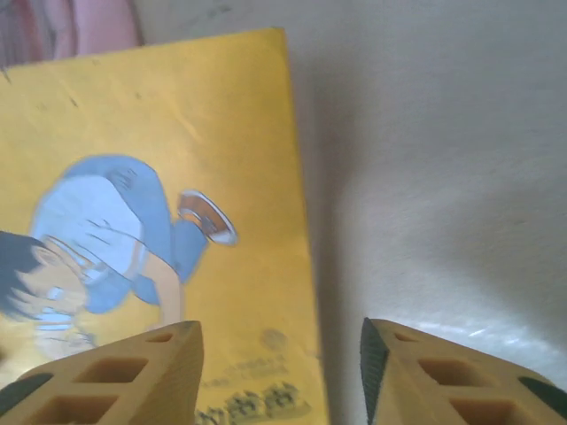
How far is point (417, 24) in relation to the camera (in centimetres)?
9.5

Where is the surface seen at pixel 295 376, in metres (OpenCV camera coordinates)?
(0.005, 0.064, 0.134)

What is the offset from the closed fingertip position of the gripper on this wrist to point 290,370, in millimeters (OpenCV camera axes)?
(3, 28, 40)

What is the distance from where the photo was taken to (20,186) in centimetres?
11.2

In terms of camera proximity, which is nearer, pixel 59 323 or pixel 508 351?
pixel 508 351

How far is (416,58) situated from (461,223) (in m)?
0.048

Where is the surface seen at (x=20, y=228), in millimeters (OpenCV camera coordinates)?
(-88, 6, 117)

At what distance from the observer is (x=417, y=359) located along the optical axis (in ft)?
0.230

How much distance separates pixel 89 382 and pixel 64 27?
22.0 centimetres

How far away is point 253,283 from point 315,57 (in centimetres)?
8.3

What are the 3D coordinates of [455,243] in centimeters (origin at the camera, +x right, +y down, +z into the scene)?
(5.1, 1.0, 10.1)

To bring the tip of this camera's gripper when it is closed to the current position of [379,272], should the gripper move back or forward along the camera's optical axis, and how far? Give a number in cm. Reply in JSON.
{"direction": "forward", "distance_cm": 3.0}

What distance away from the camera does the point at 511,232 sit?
90mm

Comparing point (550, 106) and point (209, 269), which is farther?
point (209, 269)

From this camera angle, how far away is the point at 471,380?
0.068 metres

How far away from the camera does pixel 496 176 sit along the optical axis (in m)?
0.090

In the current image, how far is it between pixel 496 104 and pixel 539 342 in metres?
0.063

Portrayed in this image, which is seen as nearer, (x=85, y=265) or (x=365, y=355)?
(x=365, y=355)

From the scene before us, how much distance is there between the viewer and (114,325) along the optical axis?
127 millimetres

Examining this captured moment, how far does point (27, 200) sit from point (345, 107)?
11.0cm

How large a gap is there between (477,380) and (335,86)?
94 millimetres

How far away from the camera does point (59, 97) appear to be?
103mm

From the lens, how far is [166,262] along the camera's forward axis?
0.392 feet

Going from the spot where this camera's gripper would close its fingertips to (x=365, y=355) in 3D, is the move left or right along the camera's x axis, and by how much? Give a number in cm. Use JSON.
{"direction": "right", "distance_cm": 2.1}

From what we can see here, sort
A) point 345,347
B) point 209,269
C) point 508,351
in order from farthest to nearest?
1. point 345,347
2. point 209,269
3. point 508,351

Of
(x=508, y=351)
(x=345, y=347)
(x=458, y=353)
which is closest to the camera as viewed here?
(x=458, y=353)

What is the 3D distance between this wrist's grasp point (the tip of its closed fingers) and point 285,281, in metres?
0.029
